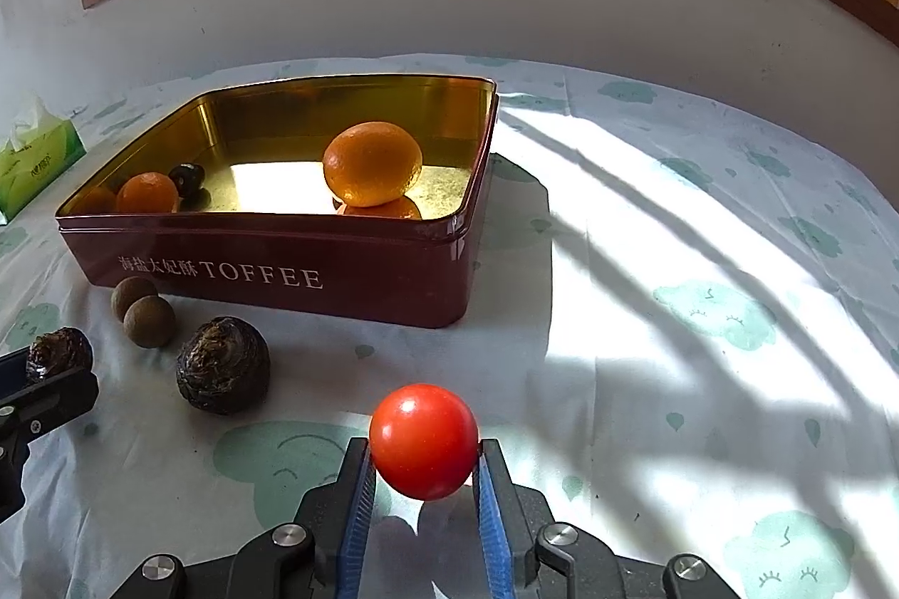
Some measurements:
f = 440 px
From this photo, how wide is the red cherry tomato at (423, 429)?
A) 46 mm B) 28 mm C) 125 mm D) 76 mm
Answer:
B)
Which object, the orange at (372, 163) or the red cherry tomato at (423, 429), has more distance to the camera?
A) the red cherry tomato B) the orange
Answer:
B)
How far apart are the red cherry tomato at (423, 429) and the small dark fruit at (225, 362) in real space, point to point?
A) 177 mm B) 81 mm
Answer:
B)
